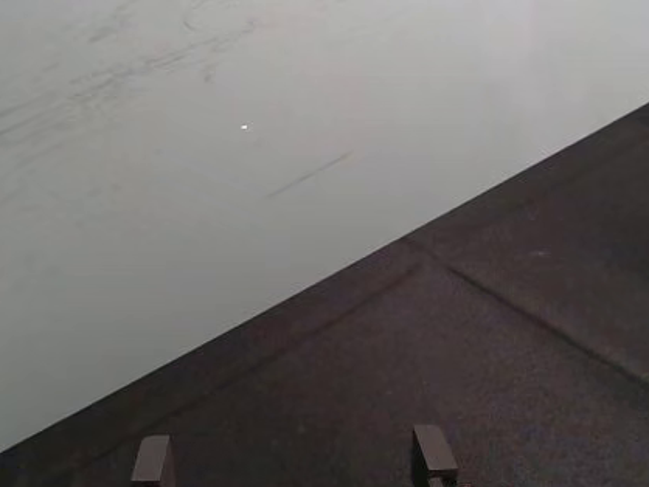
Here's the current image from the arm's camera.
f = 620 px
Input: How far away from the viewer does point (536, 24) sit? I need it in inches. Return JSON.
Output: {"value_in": 28.2}
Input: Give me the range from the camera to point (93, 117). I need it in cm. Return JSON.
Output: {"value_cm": 62.4}
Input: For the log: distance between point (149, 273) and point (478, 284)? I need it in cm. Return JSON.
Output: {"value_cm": 35.8}
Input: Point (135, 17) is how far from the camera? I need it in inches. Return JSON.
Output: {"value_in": 23.9}
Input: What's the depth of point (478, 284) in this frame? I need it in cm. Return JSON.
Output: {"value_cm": 52.3}
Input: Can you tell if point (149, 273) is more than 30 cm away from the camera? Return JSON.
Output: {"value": true}
